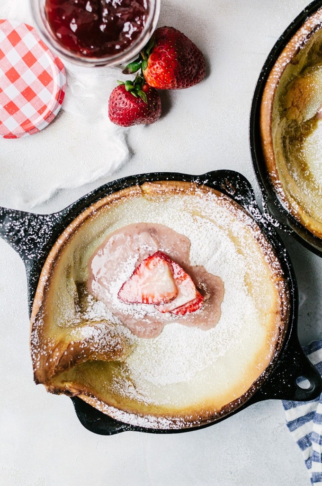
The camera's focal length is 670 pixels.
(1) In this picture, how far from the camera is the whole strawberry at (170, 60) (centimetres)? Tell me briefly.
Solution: In this image, the depth of the whole strawberry at (170, 60) is roughly 42 cm.
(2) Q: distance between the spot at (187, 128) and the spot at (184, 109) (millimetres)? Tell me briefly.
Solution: The straight-line distance between the spot at (187, 128) and the spot at (184, 109) is 13 mm.
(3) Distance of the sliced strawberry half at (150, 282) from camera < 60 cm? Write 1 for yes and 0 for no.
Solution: 1
